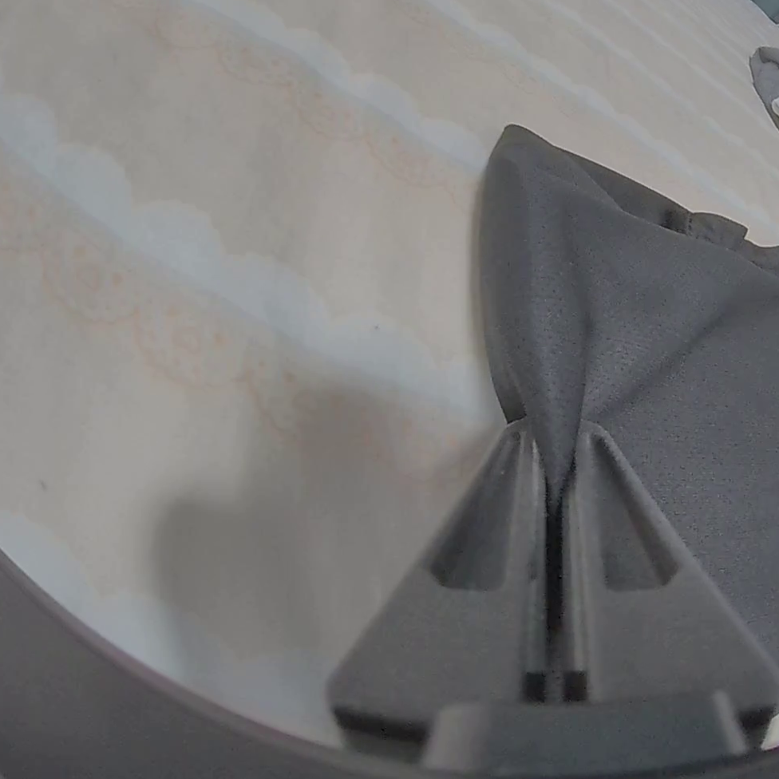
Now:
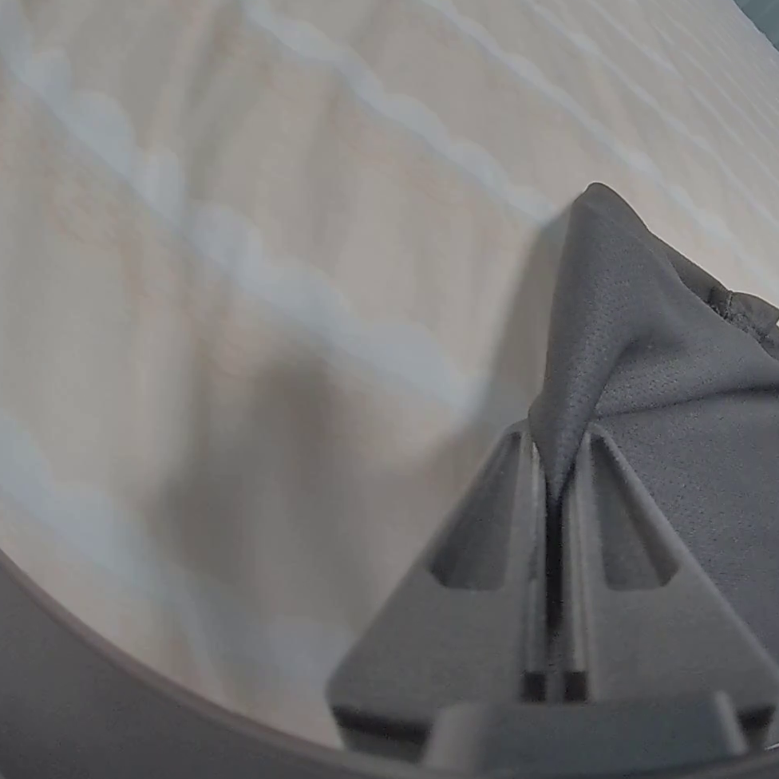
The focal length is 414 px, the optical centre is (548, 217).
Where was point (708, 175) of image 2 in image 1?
out of view
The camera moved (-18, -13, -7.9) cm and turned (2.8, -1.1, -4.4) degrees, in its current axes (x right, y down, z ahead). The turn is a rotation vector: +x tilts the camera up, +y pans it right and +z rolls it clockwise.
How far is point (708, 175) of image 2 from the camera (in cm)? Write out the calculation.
Same point in image 1: out of view, so can't triangulate
Depth ≈ 27.9 cm
